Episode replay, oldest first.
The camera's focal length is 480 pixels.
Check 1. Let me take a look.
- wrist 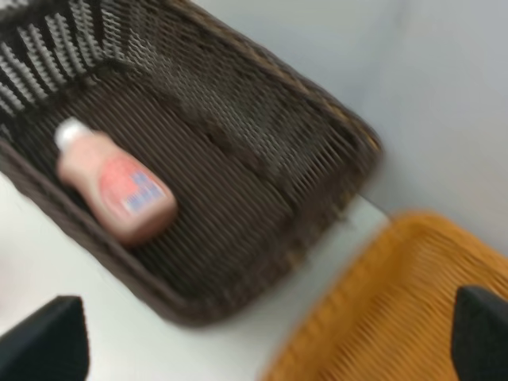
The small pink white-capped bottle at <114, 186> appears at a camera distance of 14.7 in.
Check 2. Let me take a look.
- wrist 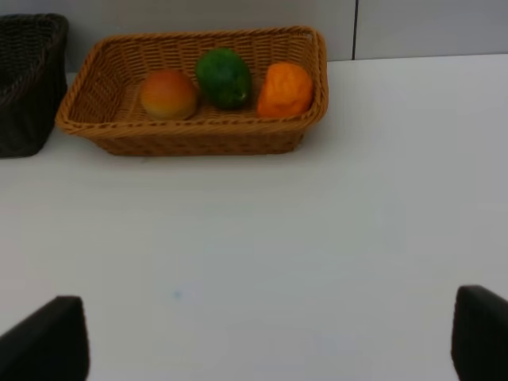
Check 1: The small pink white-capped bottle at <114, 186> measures 2.0 in across.
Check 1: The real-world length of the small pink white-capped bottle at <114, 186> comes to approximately 4.9 in.
